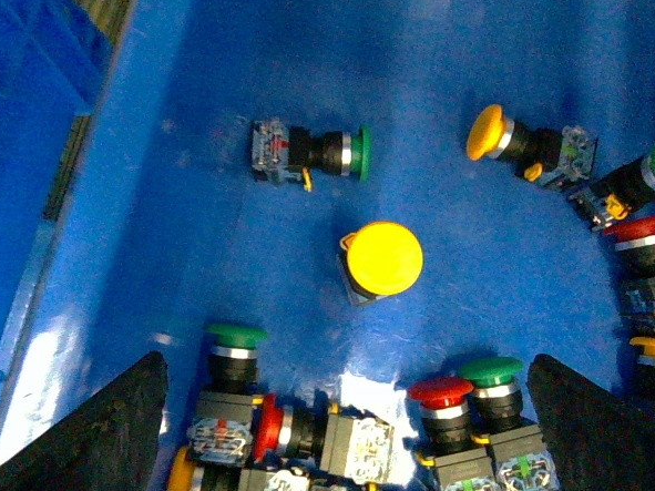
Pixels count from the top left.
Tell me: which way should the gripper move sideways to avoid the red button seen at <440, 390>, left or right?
left
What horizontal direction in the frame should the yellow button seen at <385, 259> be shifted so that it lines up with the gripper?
left
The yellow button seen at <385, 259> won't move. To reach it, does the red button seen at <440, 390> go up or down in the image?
up
